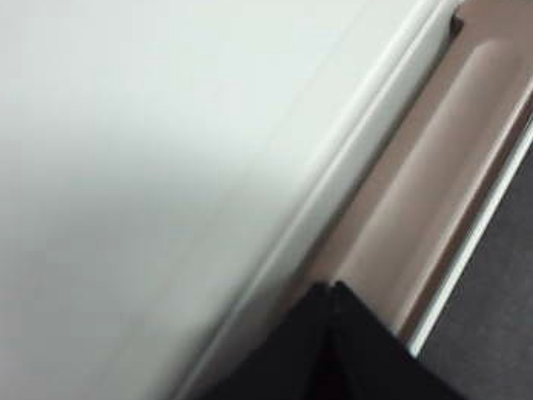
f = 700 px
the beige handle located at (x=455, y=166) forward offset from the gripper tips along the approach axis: 0.025 m.
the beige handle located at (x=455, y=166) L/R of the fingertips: Right.
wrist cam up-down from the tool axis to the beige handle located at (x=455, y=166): Up 0.022 m.
